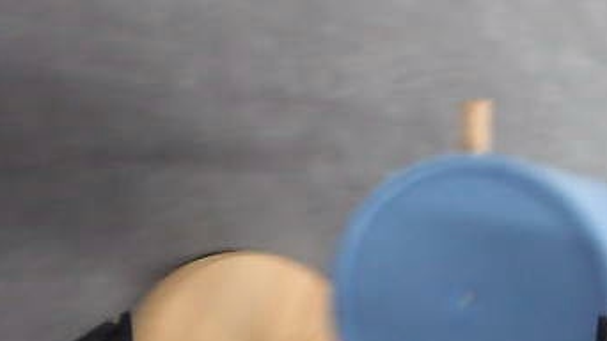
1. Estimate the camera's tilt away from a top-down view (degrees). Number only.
45
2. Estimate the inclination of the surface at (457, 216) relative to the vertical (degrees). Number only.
23
